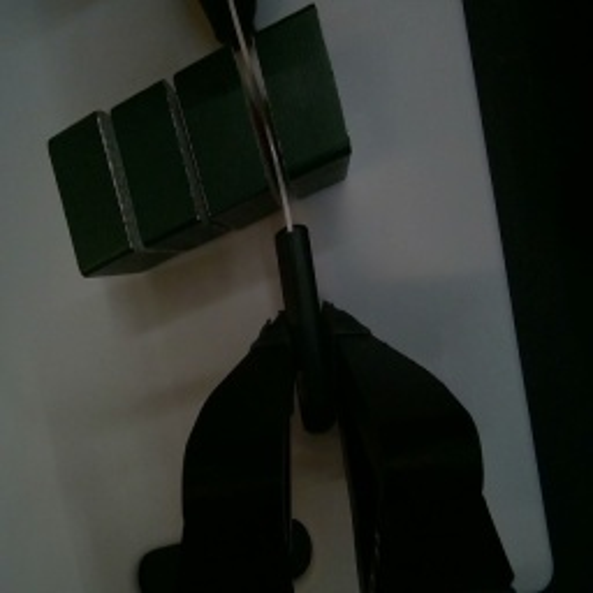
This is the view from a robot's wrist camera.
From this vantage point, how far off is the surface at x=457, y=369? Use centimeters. approximately 14.4 cm
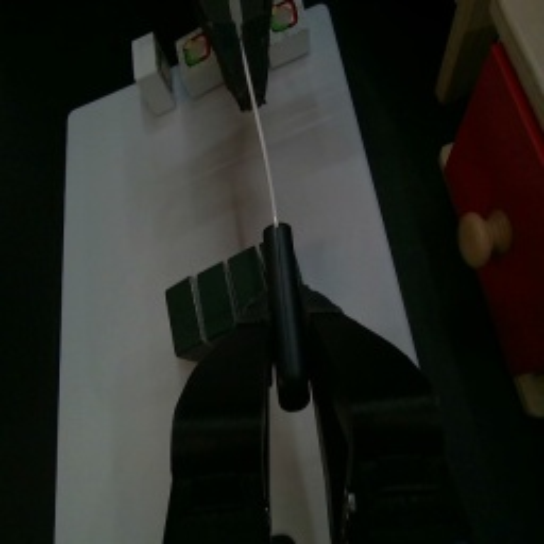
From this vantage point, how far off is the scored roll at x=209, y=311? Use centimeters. approximately 21.4 cm
